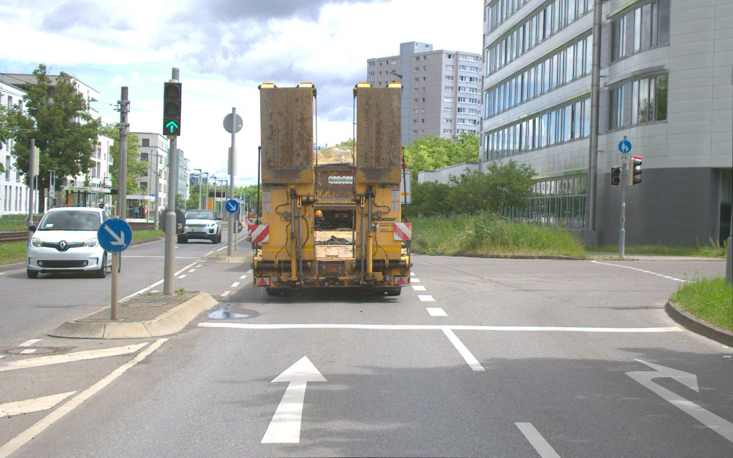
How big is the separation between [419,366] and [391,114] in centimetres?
810

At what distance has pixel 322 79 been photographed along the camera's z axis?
20.5 metres

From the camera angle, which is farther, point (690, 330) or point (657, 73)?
point (657, 73)

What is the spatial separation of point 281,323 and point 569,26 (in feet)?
201

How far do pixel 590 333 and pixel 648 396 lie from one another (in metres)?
5.48

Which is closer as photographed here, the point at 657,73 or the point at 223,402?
the point at 223,402

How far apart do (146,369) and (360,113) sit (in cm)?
859

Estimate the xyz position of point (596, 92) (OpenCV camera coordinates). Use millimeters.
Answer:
(12022, -6801, 67748)

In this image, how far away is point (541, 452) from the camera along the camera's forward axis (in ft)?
27.2

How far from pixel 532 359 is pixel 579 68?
61773 millimetres

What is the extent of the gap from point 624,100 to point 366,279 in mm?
46203

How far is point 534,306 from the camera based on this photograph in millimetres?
20805

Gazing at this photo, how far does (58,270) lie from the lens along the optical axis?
93.2ft

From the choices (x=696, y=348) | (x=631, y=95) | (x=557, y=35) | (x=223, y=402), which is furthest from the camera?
(x=557, y=35)

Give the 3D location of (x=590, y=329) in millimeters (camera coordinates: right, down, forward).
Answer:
(2948, 1353, 16997)

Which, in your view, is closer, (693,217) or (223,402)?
(223,402)

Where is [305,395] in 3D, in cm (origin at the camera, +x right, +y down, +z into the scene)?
(-47, 139, 1064)

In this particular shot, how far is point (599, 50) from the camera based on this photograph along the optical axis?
68.9 m

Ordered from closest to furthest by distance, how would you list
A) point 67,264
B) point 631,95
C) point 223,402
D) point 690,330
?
point 223,402
point 690,330
point 67,264
point 631,95

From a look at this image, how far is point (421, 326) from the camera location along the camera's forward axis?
17.1 m

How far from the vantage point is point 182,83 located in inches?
782

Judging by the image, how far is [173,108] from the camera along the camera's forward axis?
19809 millimetres

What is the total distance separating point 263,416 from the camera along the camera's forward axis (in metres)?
9.59
